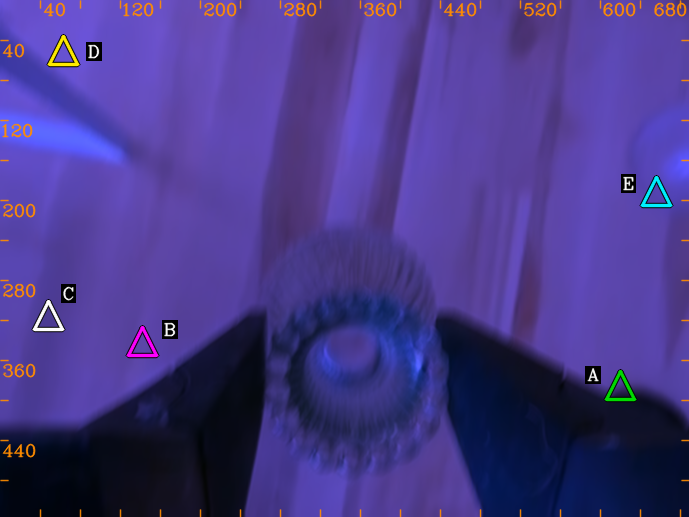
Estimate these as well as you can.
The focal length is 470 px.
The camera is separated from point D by 305 mm.
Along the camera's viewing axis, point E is 331 mm out.
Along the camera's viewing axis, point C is 292 mm out.
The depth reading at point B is 296 mm.
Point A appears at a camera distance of 319 mm.
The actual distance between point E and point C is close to 418 mm.
